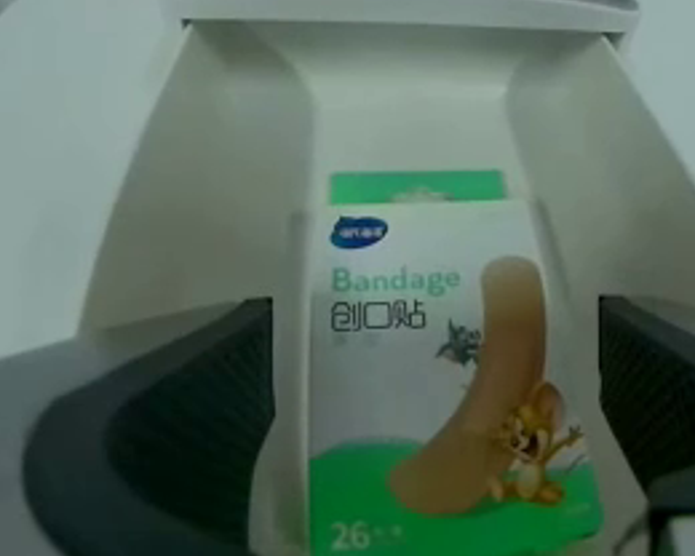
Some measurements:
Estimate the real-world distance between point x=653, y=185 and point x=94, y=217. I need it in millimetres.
234 millimeters.

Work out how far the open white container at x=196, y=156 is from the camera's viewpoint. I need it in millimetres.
145 millimeters.

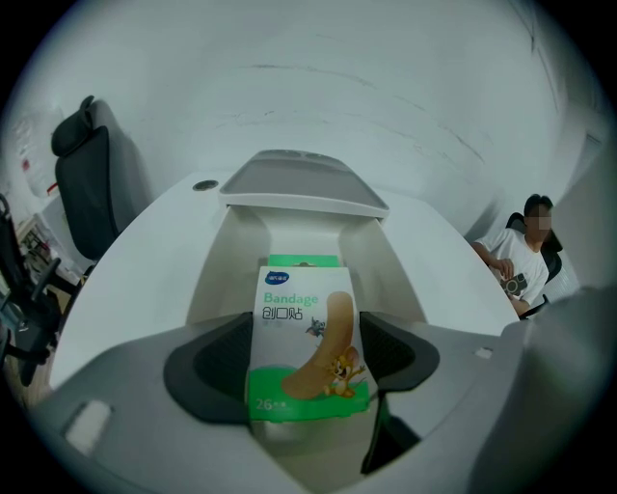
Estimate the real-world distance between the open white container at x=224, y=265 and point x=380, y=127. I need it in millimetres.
527 millimeters.

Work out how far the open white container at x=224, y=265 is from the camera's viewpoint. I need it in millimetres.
125 millimeters.

